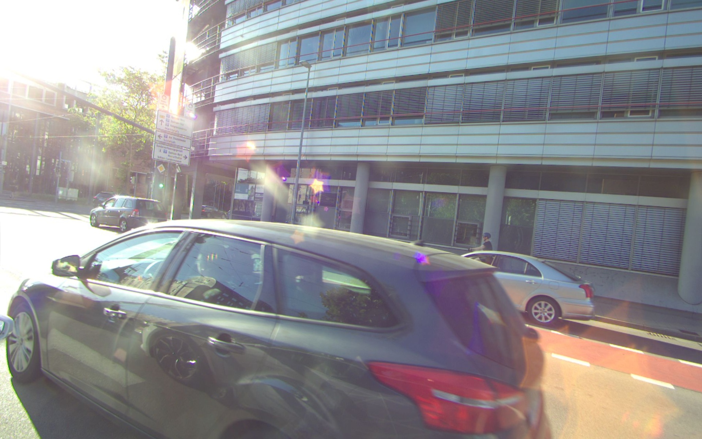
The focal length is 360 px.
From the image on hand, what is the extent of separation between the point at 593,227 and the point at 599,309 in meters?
6.45

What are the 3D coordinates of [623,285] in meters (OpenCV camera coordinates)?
(8.95, 1.80, 11.92)

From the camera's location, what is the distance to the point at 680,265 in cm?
1164

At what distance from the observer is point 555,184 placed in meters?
13.5

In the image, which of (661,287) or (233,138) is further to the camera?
(233,138)

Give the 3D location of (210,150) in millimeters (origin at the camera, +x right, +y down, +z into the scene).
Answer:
(-8989, -4759, 22738)

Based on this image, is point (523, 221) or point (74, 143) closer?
point (523, 221)

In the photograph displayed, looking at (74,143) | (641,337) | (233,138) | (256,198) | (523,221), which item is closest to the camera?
(641,337)

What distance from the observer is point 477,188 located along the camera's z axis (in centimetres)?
1467

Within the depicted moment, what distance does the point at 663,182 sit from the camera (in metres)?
12.0

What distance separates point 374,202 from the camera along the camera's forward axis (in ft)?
57.8

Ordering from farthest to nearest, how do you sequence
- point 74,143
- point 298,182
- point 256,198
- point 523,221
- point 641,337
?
point 74,143, point 256,198, point 298,182, point 523,221, point 641,337

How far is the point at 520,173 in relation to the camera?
46.3ft

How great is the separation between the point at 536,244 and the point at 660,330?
16.4 ft

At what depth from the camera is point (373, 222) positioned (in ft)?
56.9

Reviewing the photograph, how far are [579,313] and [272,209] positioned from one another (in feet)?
51.9

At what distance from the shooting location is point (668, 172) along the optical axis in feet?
38.0

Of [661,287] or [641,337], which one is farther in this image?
[661,287]

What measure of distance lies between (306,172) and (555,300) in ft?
46.9

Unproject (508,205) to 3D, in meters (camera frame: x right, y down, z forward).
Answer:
(6.26, -0.91, 14.46)

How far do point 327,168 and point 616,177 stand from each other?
486 inches

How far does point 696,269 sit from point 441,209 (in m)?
8.39

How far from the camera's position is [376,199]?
17.5m
